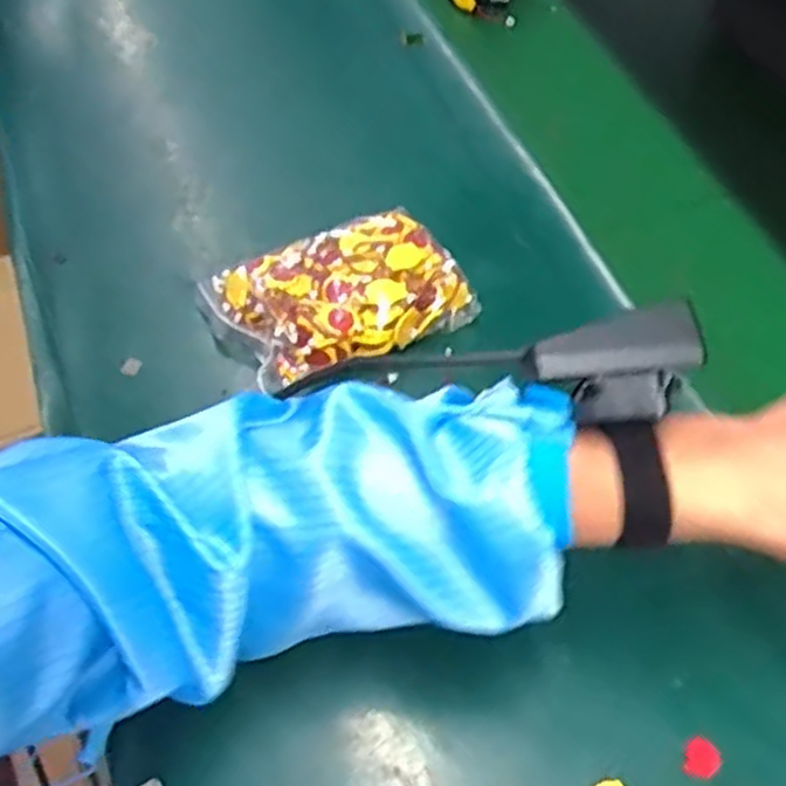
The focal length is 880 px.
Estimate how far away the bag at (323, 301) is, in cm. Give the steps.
Edges: (217, 341), (449, 253)
True size ≈ 15.1 cm
Apparent size = √((449 − 217)² + (341 − 253)²) = 248 px
Depth = focal length × true size / apparent size = 880 × 15.1 / 248 = 53.6 cm
